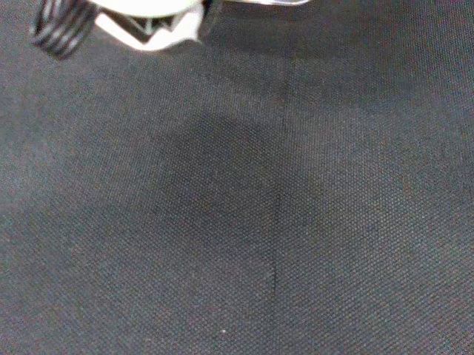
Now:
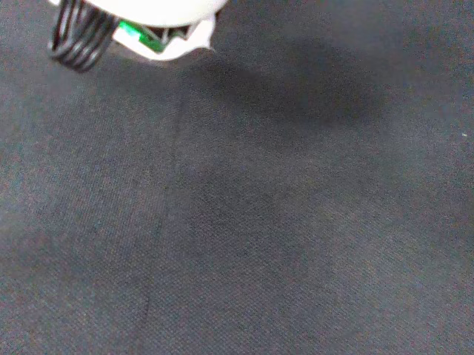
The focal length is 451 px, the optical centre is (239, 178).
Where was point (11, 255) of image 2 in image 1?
[130, 227]
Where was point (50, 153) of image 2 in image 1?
[158, 124]
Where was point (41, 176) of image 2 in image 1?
[152, 147]
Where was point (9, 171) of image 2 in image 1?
[120, 142]
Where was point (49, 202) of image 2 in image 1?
[163, 174]
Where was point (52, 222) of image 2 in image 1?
[167, 195]
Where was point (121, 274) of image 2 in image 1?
[242, 249]
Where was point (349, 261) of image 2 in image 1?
out of view
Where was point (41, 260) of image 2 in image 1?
[160, 233]
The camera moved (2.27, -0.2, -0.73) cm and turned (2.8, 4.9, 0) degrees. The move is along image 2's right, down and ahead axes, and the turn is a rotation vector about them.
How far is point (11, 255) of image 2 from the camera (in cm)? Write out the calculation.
Same point in image 1: (130, 227)
Lens distortion: small
Without the rotation = (130, 227) rotated by (-2.8, -4.9, 0) degrees = (87, 251)
Parallax in x = 87 - 11 = 76 px
Pixels from centre = 87 - 239 = -152 px
Depth = (focal length × move right - pixels from centre × move ahead) / parallax = (451 × 2.27 - (-152) × (-0.73)) / 76 = (1023.77 - 110.96) / 76 = 912.81 / 76 = 12.0 cm
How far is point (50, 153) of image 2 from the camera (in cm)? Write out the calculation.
Same point in image 1: (158, 124)
Lens distortion: small
Without the rotation = (158, 124) rotated by (-2.8, -4.9, 0) degrees = (118, 145)
Parallax in x = 118 - 50 = 68 px
Pixels from centre = 118 - 239 = -121 px
Depth = (focal length × move right - pixels from centre × move ahead) / parallax = (451 × 2.27 - (-121) × (-0.73)) / 68 = (1023.77 - 88.33) / 68 = 935.44 / 68 = 13.8 cm
